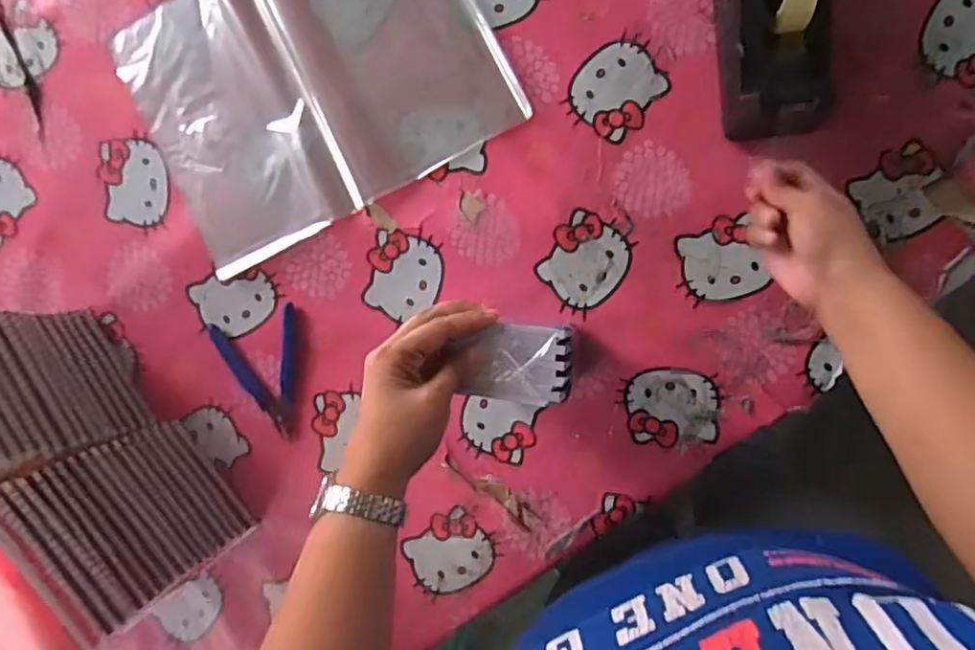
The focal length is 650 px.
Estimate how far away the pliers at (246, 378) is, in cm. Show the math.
Edges: (288, 304), (287, 436)
Real size parallel to the image plane ≈ 12.7 cm
Size in the image = √((288 − 287)² + (436 − 304)²) = 132 px
Depth = focal length × real size / size in the image = 650 × 12.7 / 132 = 62.5 cm
